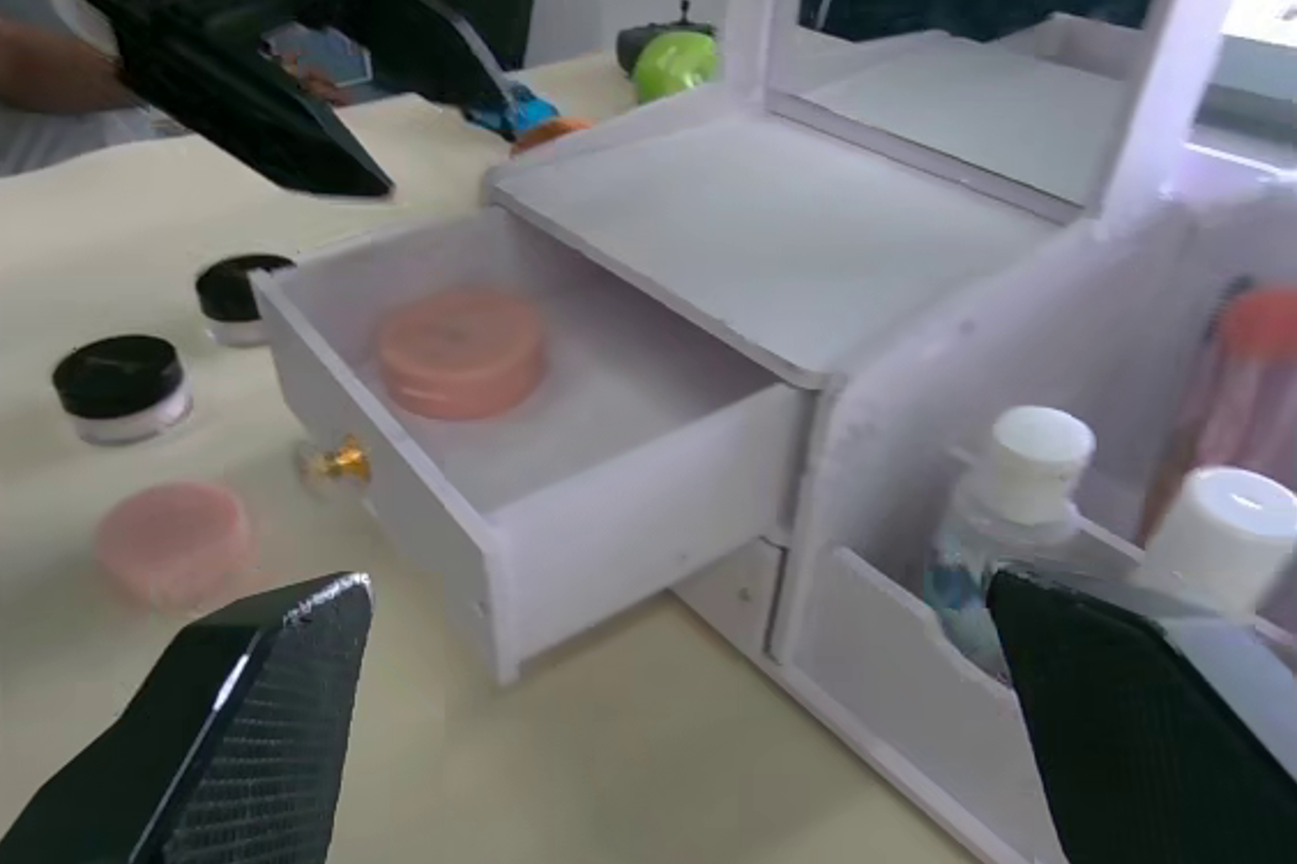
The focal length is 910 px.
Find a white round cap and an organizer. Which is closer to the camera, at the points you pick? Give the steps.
White round cap: at (1233, 528), depth ≈ 18.6 cm
Organizer: at (800, 314), depth ≈ 24.1 cm
Depths: 18.6 < 24.1
Closer: white round cap
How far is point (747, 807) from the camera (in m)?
0.261
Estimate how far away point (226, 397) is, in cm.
42.4
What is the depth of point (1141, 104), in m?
0.252
